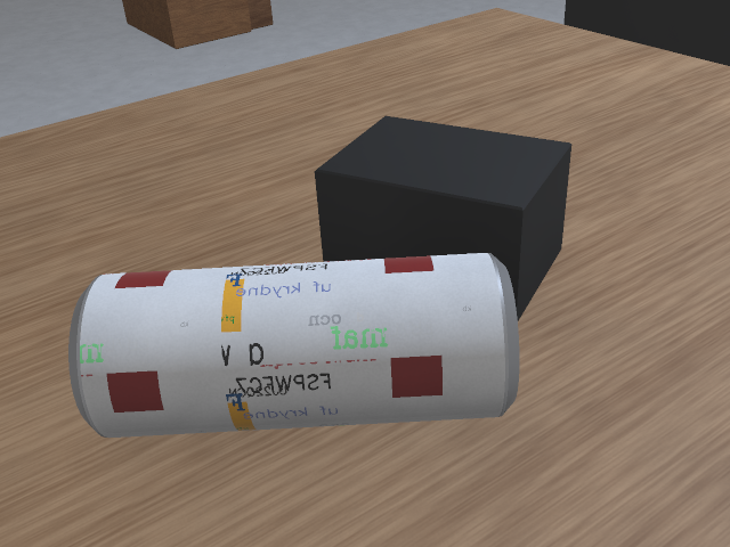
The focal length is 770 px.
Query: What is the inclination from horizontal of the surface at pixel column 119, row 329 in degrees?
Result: 37 deg
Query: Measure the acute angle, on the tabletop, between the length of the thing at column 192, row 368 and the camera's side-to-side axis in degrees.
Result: 1 deg
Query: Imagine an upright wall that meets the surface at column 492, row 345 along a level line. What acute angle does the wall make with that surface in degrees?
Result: 31 deg
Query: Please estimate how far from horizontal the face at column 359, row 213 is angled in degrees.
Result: 90 deg
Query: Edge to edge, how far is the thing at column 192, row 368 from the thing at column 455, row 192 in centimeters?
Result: 1.7cm
